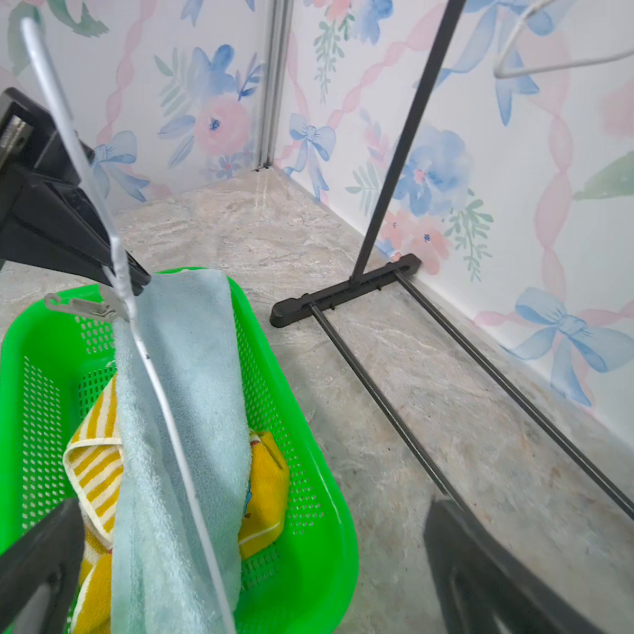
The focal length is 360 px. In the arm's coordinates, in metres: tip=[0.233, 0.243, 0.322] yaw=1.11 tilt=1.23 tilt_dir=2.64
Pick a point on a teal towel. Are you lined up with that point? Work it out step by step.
Teal towel: at (164, 597)
Going straight down, the gripper lands at: (225, 632)
Offset right in the picture: about -0.045 m
Offset up in the picture: about 0.007 m
Picture right, in the arm's axes = (cos(yaw), sin(yaw)) = (cos(1.11), sin(1.11)) = (0.445, 0.896)
Picture up, in the arm's axes = (-sin(yaw), cos(yaw)) = (-0.896, 0.445)
Move = offset right * picture right + offset up * picture up = -0.045 * (0.445, 0.896) + 0.007 * (-0.896, 0.445) = (-0.026, -0.037) m
Goal = tip + move = (0.233, 0.243) + (-0.026, -0.037) = (0.207, 0.206) m
Length of the move = sqrt((-0.026)^2 + (-0.037)^2) = 0.045 m
Lined up (within 0.02 m)? 0.045 >= 0.02, so no
